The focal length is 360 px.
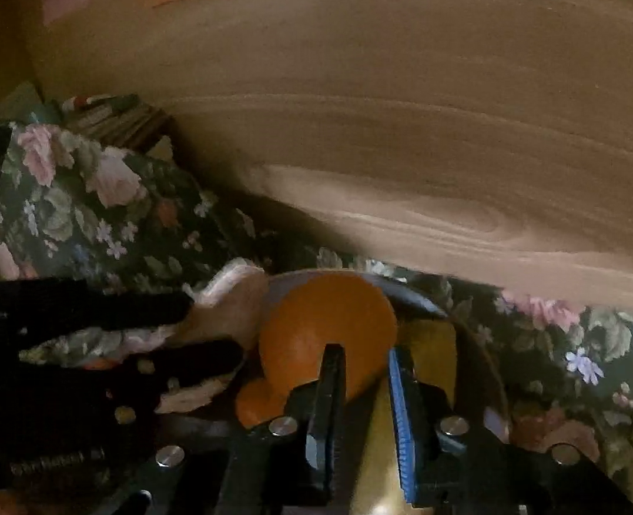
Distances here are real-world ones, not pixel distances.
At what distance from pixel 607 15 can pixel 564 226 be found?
12.8 cm

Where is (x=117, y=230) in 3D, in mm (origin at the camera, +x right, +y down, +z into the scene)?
(-140, -20, 227)

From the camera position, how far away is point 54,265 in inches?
9.10

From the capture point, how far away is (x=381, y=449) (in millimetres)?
137

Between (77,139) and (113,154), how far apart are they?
0.032 m

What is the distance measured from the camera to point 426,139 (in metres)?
0.191

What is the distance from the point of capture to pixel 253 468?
0.209 feet

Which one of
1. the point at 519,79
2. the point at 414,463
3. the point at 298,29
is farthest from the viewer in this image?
the point at 298,29

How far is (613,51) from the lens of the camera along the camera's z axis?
0.344ft

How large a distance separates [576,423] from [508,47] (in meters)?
0.205

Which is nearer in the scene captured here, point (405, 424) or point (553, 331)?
point (405, 424)

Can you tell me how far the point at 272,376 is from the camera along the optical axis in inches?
6.43

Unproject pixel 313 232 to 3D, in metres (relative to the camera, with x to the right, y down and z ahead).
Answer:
(-0.002, -0.019, 0.281)

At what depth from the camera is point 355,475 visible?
0.153 metres

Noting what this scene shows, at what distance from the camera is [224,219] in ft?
0.773

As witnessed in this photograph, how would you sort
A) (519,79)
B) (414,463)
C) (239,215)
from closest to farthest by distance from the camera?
1. (414,463)
2. (519,79)
3. (239,215)

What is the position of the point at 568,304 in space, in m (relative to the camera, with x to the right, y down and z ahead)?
(0.168, 0.031, 0.201)

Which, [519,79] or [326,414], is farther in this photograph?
[519,79]

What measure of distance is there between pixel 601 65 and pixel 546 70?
0.029 metres

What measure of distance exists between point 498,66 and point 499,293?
0.481ft

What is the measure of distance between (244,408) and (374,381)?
0.066 m

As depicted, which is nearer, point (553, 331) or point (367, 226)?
point (553, 331)

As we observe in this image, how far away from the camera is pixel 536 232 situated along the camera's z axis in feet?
0.636
